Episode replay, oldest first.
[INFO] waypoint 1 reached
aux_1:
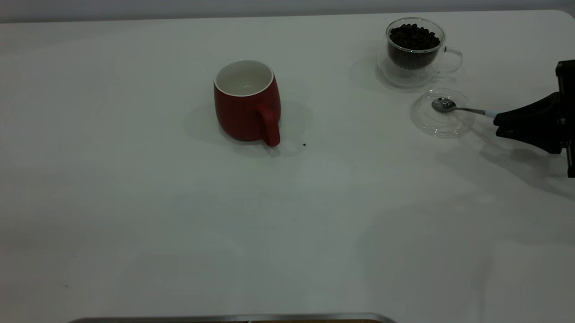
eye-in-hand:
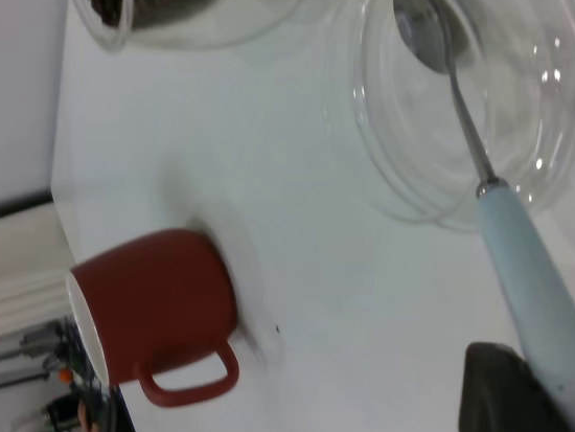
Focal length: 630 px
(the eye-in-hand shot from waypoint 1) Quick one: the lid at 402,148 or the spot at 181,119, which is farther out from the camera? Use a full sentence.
Given the spot at 181,119 and the lid at 402,148, the farther one from the lens is the spot at 181,119.
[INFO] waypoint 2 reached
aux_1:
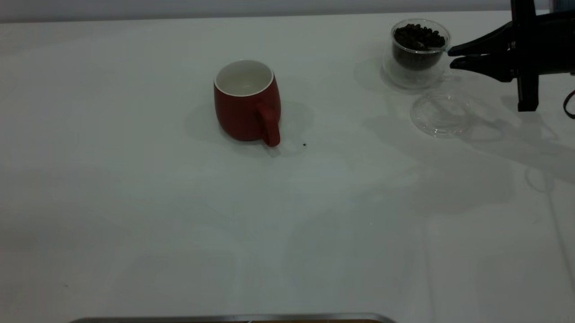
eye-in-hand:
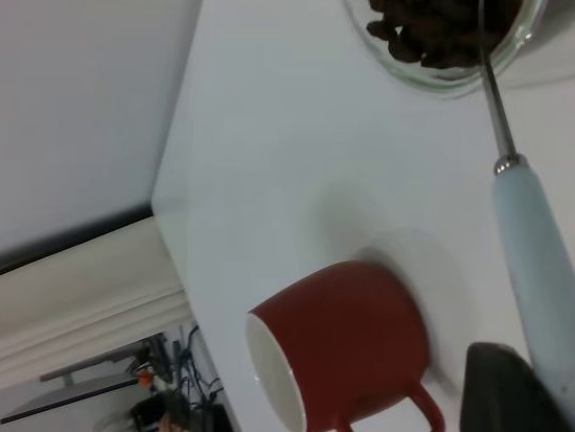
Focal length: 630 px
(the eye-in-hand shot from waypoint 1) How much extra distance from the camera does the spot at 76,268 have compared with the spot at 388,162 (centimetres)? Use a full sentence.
The range offset of the spot at 76,268 beyond the spot at 388,162 is 16 cm.
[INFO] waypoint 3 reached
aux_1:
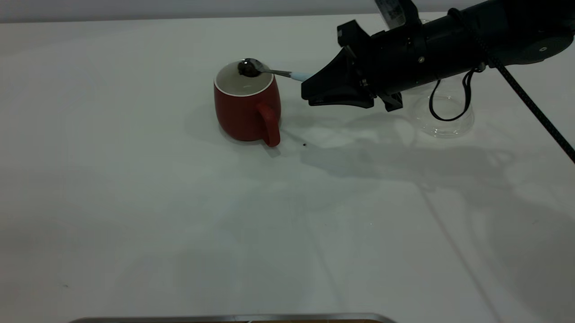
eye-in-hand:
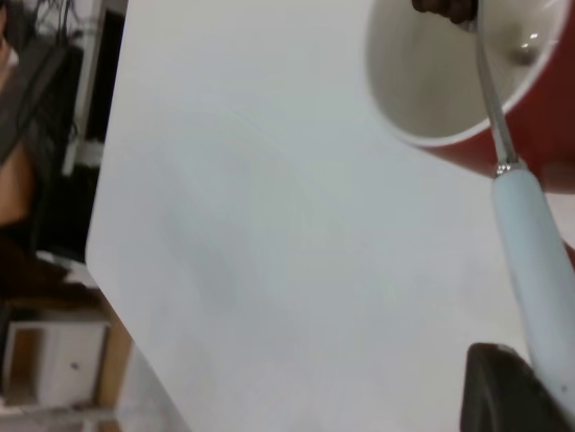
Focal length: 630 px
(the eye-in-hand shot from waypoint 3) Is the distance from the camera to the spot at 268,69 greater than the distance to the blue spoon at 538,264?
yes
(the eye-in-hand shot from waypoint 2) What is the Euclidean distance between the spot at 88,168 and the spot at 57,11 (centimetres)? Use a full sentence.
The spot at 88,168 and the spot at 57,11 are 31 cm apart.
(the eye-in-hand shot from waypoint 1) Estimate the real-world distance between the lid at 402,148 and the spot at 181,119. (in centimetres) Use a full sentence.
Measured point to point, the lid at 402,148 and the spot at 181,119 are 21 cm apart.
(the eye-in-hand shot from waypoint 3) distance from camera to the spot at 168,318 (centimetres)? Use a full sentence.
The camera sees the spot at 168,318 at a depth of 55 cm.
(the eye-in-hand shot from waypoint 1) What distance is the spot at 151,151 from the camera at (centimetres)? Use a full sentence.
The distance from the camera to the spot at 151,151 comes out to 48 cm.
